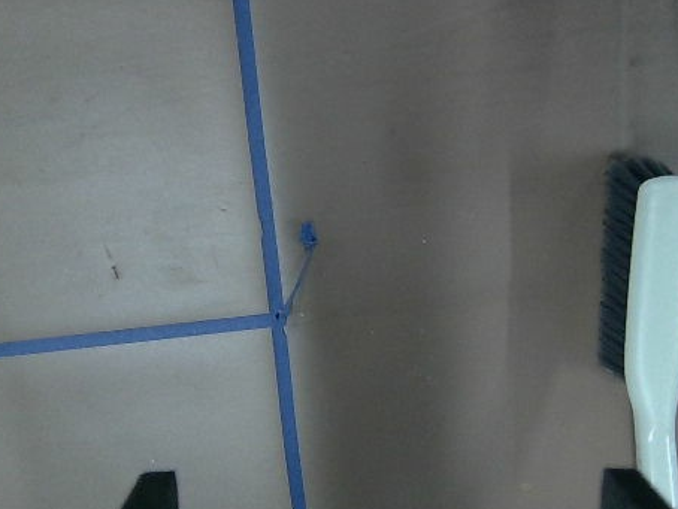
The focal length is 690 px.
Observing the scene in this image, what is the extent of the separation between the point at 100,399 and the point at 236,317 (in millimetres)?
111

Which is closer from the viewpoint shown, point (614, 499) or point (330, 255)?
point (614, 499)

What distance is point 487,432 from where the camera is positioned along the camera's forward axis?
49.8cm

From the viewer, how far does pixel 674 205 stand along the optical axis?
0.41m

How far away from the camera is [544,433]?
1.643 feet

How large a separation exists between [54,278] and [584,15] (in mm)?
381

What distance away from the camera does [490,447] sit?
501 mm

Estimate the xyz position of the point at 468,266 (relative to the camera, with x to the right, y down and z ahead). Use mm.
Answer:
(87, 8, 469)

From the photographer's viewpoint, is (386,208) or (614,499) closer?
(614,499)

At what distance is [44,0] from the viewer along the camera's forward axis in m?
0.42

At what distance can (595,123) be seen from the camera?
45.0 centimetres

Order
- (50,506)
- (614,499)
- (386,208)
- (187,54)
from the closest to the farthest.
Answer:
(614,499)
(187,54)
(386,208)
(50,506)

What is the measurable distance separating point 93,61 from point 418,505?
377 mm

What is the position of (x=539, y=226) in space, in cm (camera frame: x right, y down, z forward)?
(13.5, -1.9, 46.4)

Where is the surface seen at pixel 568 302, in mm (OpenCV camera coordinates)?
(158, 33, 478)

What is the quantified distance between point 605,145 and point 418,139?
124 millimetres

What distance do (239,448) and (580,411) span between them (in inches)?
9.60

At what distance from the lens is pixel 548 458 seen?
50.6 cm

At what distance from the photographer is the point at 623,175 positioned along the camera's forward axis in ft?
1.47

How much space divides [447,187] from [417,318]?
92 mm

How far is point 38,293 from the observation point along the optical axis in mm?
459

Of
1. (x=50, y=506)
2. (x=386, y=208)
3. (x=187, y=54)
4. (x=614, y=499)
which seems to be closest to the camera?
(x=614, y=499)

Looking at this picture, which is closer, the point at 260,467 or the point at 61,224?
the point at 61,224
